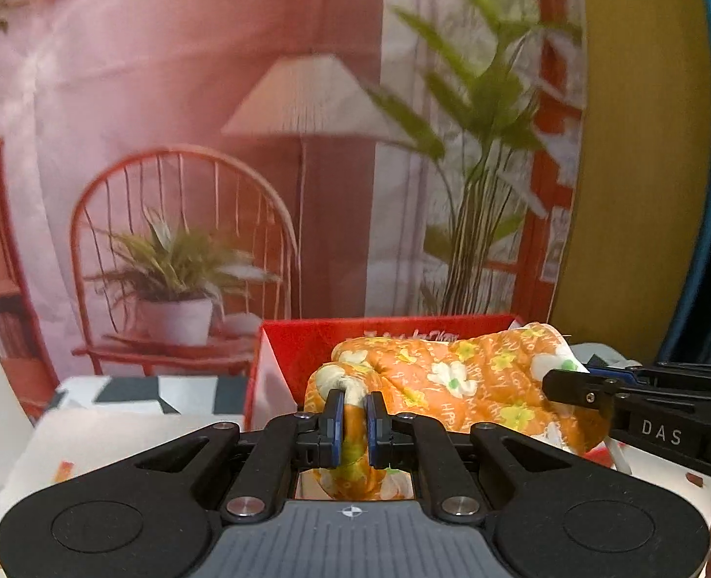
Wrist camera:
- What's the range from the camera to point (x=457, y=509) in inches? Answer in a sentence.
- Point (x=457, y=509) appears at a camera distance of 2.2 inches.
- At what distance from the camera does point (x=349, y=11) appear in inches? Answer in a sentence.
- From the viewpoint of this photo, point (x=349, y=11) is 16.0 inches away.
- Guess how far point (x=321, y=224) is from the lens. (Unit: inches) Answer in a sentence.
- From the lens, point (x=321, y=224) is about 21.0 inches away.
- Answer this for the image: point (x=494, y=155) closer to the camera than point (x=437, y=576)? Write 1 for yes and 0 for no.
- 0
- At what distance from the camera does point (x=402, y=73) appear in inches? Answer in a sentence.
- The range from the camera to point (x=402, y=73) is 18.0 inches.
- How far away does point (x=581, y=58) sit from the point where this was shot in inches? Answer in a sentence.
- Point (x=581, y=58) appears at a camera distance of 18.2 inches.
